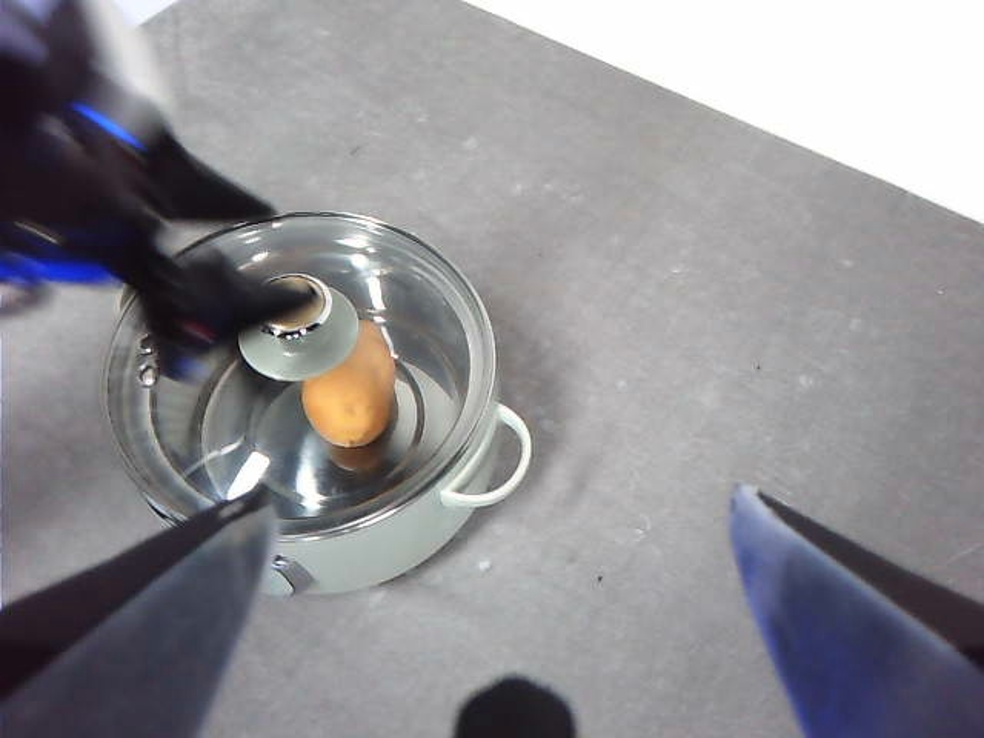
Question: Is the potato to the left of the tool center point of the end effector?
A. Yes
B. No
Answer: A. Yes

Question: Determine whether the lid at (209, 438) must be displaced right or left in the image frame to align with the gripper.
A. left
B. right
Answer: B. right

